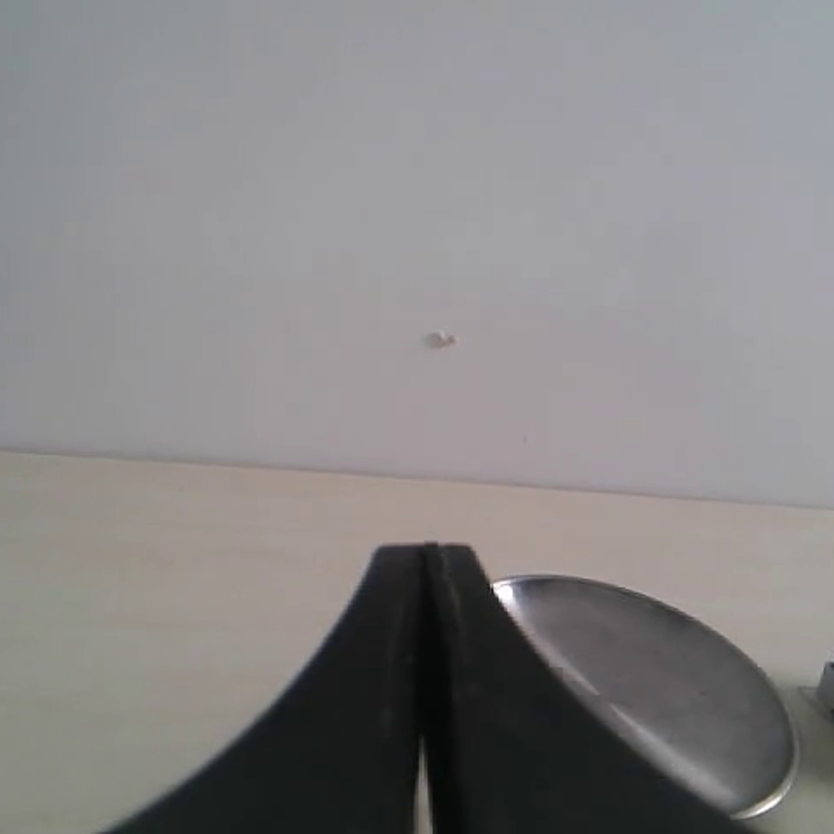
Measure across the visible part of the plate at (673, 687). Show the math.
True size ≈ 18.4 cm
Edges: (538, 575), (791, 785)
Apparent size = √((791 - 538)² + (785 - 575)²) = 329 px
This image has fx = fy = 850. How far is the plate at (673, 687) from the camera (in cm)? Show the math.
Distance from the camera = focal length · true size / apparent size = 850 · 18.4 / 329 = 47.5 cm
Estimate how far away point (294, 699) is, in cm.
7.8
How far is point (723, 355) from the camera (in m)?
0.726
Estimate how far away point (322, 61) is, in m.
0.594
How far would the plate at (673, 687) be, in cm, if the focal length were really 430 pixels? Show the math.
Distance from the camera = focal length · true size / apparent size = 430 · 18.4 / 329 = 24.0 cm
